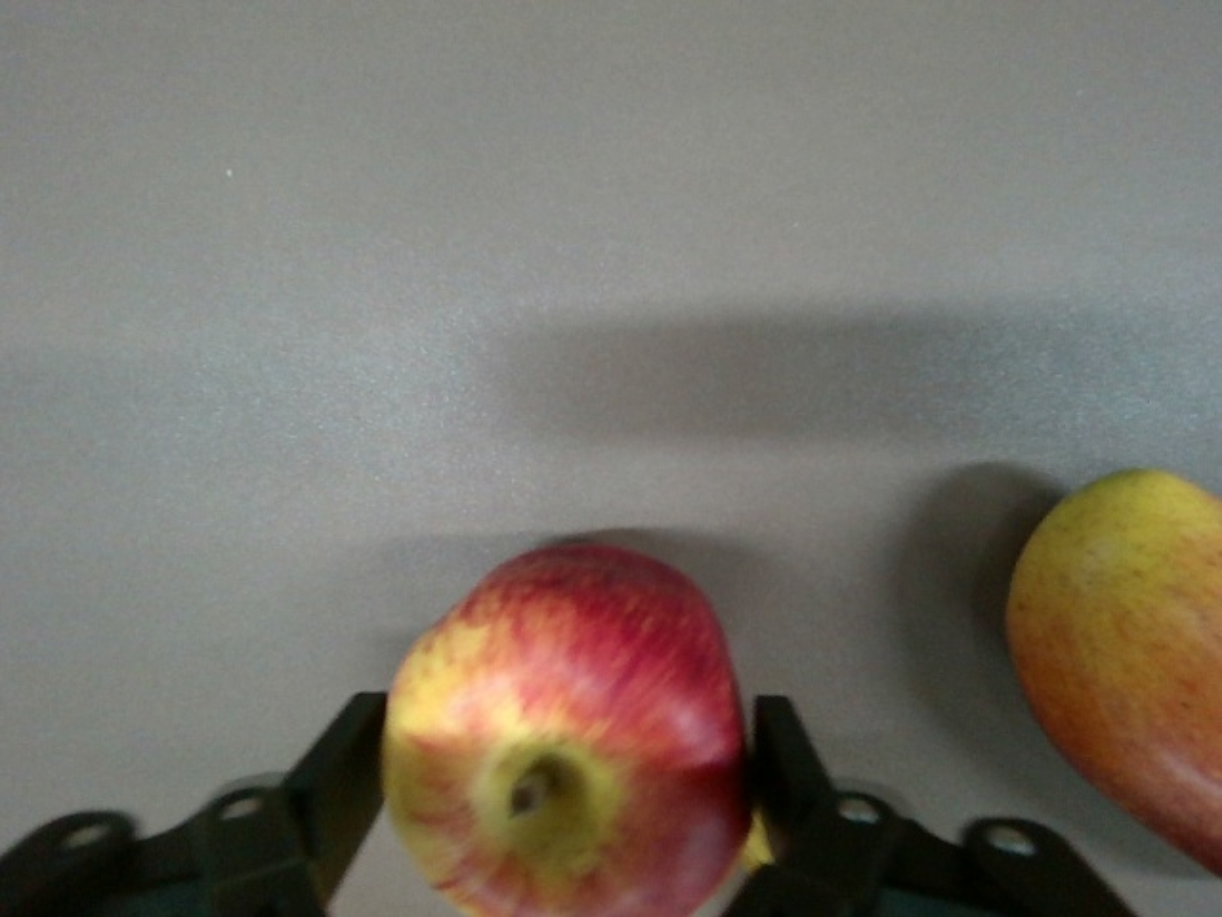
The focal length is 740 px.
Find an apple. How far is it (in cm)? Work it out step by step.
Location: (566, 740)
Opposite edges: (384, 729), (743, 729)
Span in the image = 743 - 384 = 359 px
True span ≈ 6.2 cm
Depth = focal length × true span / span in the image = 740 × 6.2 / 359 = 12.8 cm
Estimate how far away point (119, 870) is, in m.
0.100
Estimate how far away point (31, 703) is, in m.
0.195
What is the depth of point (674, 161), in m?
0.175
